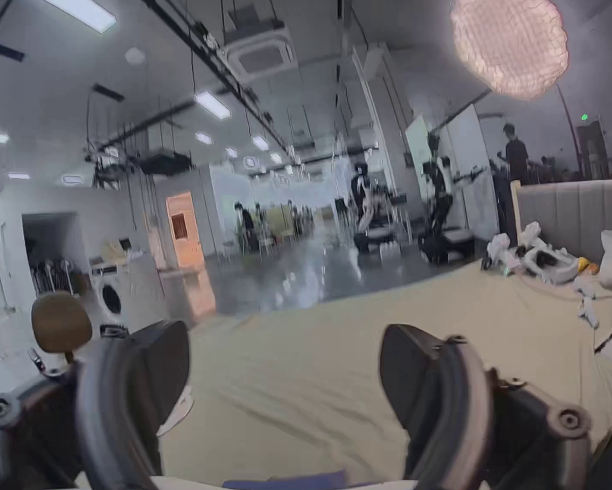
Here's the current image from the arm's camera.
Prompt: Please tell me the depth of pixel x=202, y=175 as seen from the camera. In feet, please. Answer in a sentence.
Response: Pixel x=202, y=175 sits 21.9 feet from the camera.

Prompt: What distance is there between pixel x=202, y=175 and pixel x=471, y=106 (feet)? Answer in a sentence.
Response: Pixel x=202, y=175 and pixel x=471, y=106 sit about 22.5 feet from each other.

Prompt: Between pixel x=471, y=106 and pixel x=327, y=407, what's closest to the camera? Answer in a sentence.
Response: Weighing pixel x=471, y=106 against pixel x=327, y=407 for camera distance, the nearer is pixel x=327, y=407.

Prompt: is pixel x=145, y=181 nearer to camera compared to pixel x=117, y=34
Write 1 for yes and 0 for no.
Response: 0

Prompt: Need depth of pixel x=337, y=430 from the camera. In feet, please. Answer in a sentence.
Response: From where the picture was taken, pixel x=337, y=430 is about 1.5 feet away.

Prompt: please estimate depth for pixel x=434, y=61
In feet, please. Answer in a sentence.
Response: The z-distance from the camera to pixel x=434, y=61 is 17.5 feet.

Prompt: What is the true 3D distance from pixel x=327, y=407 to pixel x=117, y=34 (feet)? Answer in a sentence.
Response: The direct distance between pixel x=327, y=407 and pixel x=117, y=34 works out to 19.8 feet.

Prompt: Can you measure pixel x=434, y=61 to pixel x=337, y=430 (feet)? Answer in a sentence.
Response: A string stretched from pixel x=434, y=61 to pixel x=337, y=430 would measure 28.0 feet.

